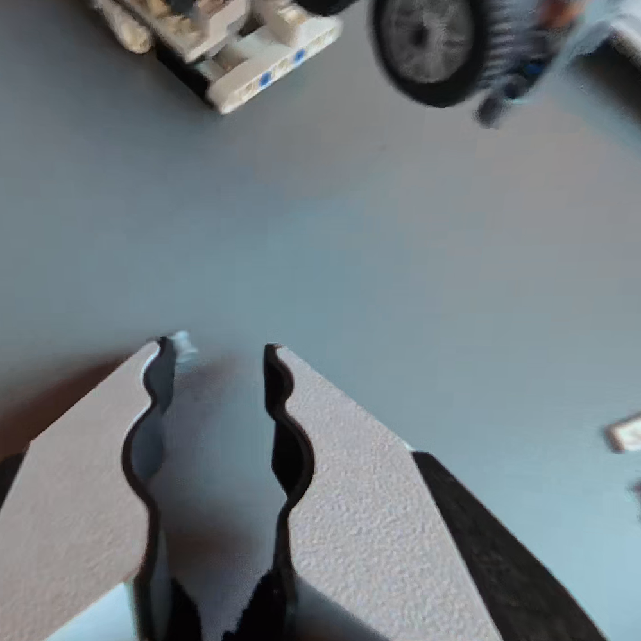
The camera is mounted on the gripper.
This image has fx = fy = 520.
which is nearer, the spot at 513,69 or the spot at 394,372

the spot at 513,69

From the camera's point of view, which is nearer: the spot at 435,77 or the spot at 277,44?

the spot at 435,77

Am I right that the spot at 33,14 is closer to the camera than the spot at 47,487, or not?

no

